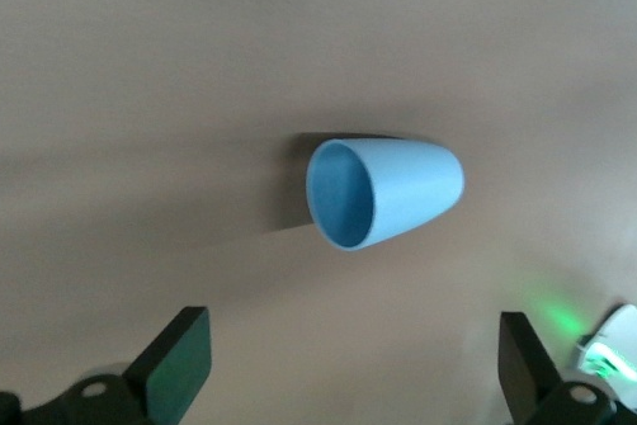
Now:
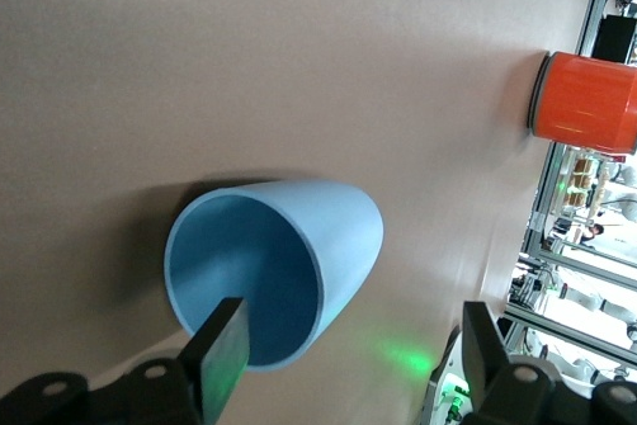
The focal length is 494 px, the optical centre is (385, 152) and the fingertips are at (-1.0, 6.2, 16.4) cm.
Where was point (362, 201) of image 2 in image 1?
[445, 160]
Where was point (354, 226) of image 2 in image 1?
[419, 177]
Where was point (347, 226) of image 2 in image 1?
[411, 176]
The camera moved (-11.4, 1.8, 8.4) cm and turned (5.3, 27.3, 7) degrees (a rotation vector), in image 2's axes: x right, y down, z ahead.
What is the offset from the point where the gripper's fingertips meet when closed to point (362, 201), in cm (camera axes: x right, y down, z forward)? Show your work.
Same point in image 1: (445, 160)
Lens distortion: small
Corrected for the turn = (445, 160) rotated by (-5.3, -27.3, -7) degrees = (205, 216)
Parallax in x = 205 - 362 = -157 px
Pixels from centre = 205 - 385 = -180 px
Depth = (focal length * move right - pixels from centre * move ahead) / parallax = (494 * (-11.4) - (-180) * 8.4) / (-157) = (-5631.6 - (-1512)) / (-157) = -4119.6 / (-157) = 26.2 cm
Right of the camera = (x - centre x) * depth / focal length = (362 - 385) * 26.2 / 494 = -1.2 cm
Down from the camera = (y - centre y) * depth / focal length = (201 - 152) * 26.2 / 494 = 2.6 cm
Offset = (right, down, depth) - fingertips = (-1.2, 2.6, 26.2) - (-1.0, 6.2, 16.4) = (-0.2, -3.6, 9.8) cm
Between the fingers? no
